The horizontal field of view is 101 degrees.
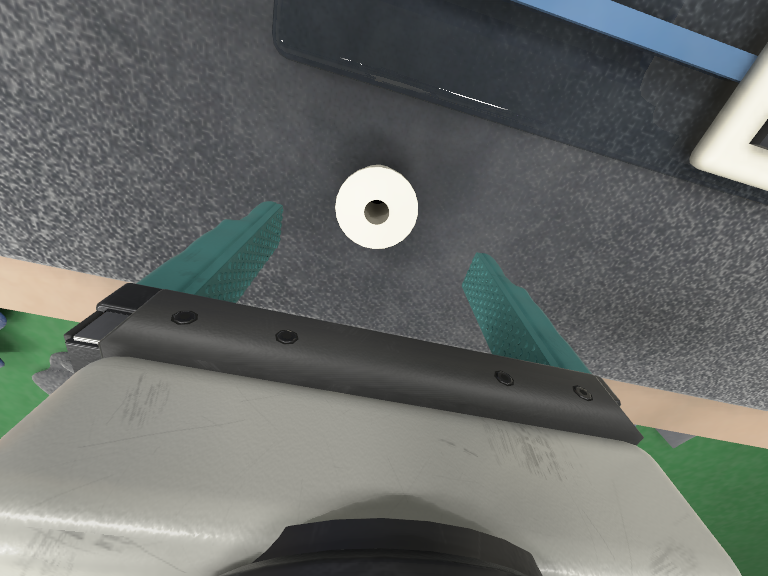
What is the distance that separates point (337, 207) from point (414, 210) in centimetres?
6.1

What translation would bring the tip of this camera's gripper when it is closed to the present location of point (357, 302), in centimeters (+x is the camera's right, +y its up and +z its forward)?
(-2.7, -4.0, 17.9)

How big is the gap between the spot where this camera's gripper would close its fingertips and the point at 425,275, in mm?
169

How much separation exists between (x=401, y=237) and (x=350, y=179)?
0.06 m

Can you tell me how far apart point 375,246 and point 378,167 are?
0.06 metres

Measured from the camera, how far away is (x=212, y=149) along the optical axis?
0.28 meters

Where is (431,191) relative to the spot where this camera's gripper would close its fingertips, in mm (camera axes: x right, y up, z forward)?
(48, 68, 116)

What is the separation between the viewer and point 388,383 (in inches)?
2.51

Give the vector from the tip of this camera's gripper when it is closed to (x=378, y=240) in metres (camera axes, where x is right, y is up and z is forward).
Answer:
(-0.001, 0.016, 0.081)

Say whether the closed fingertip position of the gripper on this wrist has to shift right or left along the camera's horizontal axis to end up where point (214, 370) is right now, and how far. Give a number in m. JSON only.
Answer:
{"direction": "left", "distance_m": 0.028}

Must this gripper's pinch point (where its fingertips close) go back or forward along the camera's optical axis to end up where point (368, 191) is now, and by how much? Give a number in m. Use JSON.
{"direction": "forward", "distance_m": 0.059}

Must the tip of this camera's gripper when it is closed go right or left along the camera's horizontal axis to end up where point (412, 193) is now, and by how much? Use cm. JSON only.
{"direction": "right", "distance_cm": 2.5}

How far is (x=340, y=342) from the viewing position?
0.07 m

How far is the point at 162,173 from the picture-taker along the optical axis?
11.48 inches

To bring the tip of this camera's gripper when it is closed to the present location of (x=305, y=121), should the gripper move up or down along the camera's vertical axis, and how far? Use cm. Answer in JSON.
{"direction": "up", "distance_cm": 11.9}

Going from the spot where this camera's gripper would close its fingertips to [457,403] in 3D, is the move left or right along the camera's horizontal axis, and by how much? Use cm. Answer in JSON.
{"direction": "right", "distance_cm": 1.8}

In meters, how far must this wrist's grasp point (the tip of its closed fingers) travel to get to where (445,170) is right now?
0.15

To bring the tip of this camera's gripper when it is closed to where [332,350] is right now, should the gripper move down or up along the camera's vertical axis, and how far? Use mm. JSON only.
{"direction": "down", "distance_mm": 36}

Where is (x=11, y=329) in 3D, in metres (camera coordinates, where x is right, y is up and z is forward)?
(-1.630, -0.182, 1.392)

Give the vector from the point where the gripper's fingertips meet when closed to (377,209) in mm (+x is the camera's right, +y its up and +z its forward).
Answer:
(-3, 49, 107)
